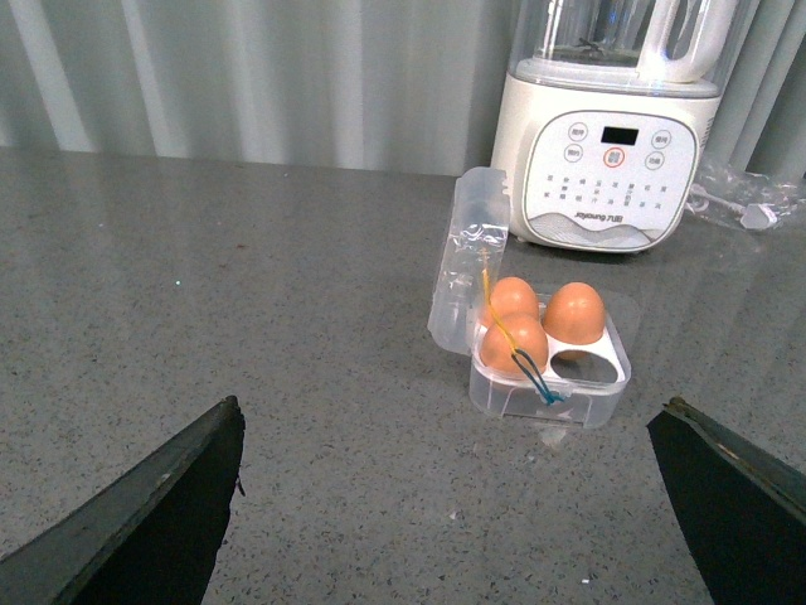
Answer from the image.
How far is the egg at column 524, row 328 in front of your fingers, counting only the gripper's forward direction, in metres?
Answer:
0.189 m.
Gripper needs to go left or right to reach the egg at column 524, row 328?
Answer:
Right.
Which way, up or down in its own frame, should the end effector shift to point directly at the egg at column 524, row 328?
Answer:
Down.
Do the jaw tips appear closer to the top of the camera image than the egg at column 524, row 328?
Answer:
No.
